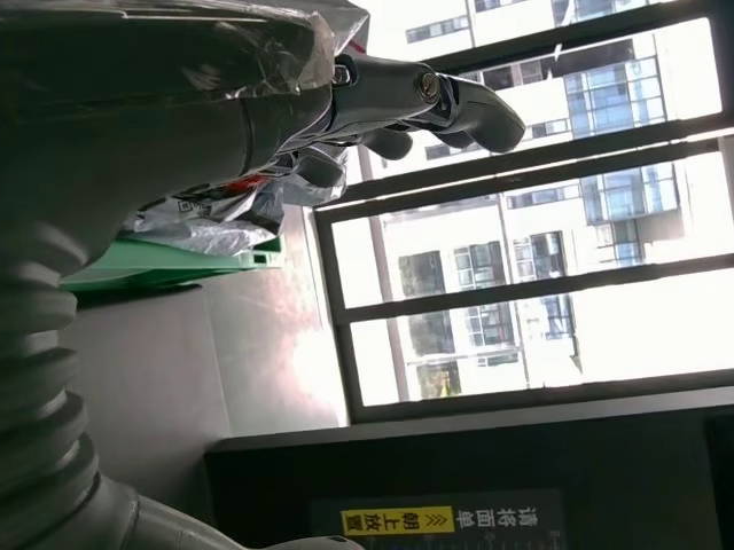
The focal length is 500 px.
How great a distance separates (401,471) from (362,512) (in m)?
0.048

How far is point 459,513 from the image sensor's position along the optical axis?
373mm

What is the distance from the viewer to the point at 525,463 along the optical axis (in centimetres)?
36.4

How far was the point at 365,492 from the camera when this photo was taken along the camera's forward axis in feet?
1.294

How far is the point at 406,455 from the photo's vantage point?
0.387 metres

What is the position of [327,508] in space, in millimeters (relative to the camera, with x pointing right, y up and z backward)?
(-32, -192, -403)

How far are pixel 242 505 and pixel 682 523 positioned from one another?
344mm

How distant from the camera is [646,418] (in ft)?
1.106

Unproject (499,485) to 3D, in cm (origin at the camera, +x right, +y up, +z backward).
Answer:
(10.1, -16.0, -36.6)

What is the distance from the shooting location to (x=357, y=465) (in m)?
0.397

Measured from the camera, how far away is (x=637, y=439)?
33.9cm

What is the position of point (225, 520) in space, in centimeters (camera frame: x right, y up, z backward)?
(-12.3, -21.4, -43.1)

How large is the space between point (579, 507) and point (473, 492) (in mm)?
78

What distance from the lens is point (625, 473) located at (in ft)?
1.120

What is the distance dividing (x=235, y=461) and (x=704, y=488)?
36.4 centimetres

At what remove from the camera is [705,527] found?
325 millimetres
